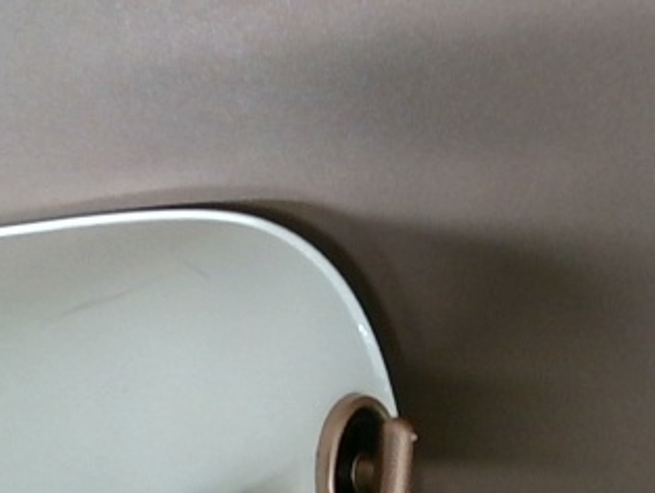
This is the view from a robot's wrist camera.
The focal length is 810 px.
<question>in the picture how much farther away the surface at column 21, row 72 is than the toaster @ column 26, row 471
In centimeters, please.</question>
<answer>14.2 cm</answer>
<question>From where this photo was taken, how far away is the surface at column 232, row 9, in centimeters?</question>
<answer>23.3 cm</answer>
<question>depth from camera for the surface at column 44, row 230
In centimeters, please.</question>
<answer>26.9 cm</answer>
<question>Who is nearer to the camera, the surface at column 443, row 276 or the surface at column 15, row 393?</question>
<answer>the surface at column 15, row 393</answer>
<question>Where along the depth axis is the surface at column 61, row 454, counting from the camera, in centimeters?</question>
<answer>13.9 cm</answer>
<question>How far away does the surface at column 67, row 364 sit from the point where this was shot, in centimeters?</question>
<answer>15.6 cm</answer>
